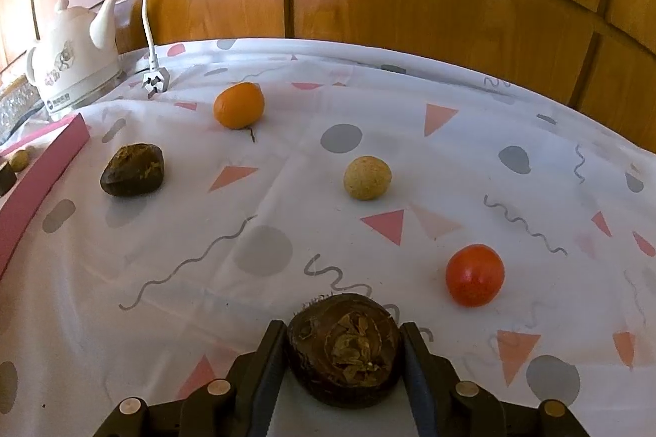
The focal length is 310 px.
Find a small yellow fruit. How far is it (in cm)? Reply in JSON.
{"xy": [367, 177], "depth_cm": 16.5}
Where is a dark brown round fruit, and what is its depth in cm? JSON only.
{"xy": [344, 341], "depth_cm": 9.7}
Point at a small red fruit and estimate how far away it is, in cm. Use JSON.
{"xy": [475, 270], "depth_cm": 12.1}
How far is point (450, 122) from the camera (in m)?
0.21
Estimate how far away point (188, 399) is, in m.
0.07
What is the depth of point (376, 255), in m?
0.15
